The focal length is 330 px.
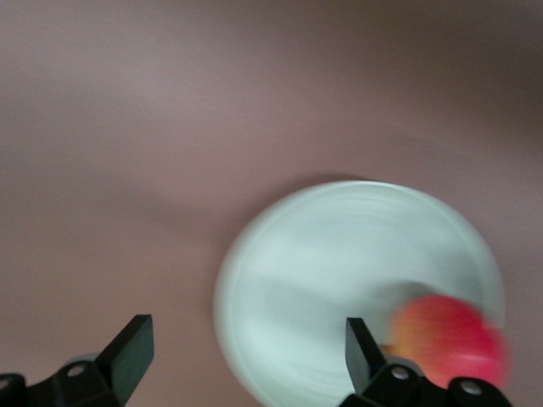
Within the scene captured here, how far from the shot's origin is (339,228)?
281mm

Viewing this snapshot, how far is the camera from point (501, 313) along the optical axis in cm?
29.1

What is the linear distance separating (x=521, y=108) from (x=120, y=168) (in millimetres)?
339

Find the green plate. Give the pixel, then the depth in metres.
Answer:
(322,272), 0.289 metres

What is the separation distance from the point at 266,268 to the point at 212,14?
21.5 cm

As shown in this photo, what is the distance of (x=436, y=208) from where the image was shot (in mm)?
271

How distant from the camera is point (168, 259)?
0.299 metres

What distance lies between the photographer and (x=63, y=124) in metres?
0.284

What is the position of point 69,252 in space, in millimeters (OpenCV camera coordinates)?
(-190, 44, 303)

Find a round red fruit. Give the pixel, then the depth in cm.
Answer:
[450,339], 23.1 cm

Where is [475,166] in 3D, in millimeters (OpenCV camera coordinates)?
(168, -32, 272)

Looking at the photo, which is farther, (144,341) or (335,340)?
(335,340)

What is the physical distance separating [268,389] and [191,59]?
295 mm

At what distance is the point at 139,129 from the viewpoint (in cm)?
28.1

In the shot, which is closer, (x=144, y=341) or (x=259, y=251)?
(x=144, y=341)

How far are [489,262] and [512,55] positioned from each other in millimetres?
169

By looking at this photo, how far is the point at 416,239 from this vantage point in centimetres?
28.0

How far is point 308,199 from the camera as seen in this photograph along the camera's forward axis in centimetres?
27.1

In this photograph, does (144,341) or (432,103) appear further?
(432,103)
